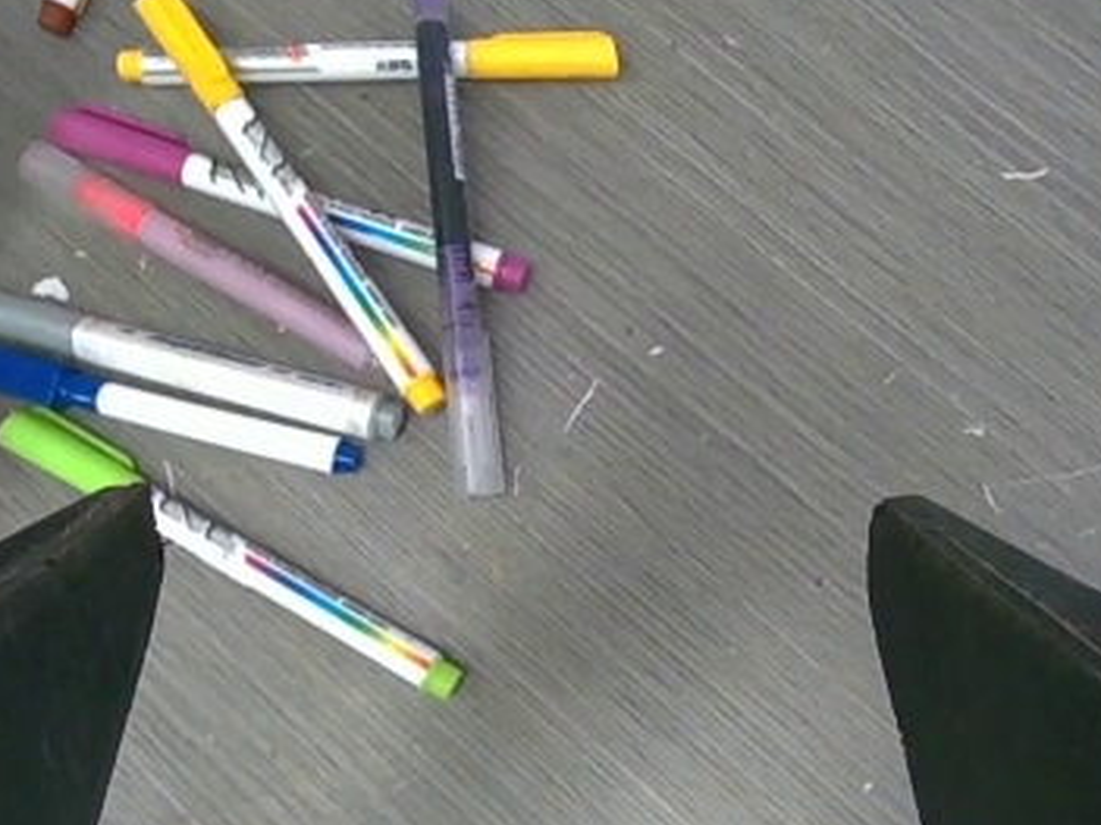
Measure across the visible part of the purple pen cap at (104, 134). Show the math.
Actual size ≈ 4.1 cm
Opposite edges: (55, 118), (186, 162)
Size in the image = sqrt((186 - 55)^2 + (162 - 118)^2) = 138 px
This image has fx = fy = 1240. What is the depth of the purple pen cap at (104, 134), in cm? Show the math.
Distance = focal length * actual size / size in the image = 1240 * 4.1 / 138 = 36.8 cm
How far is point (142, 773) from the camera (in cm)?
32.5
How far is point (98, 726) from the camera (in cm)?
13.0
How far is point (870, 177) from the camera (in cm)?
33.8
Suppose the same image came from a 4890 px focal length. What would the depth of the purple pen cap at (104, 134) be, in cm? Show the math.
Distance = focal length * actual size / size in the image = 4890 * 4.1 / 138 = 145.3 cm
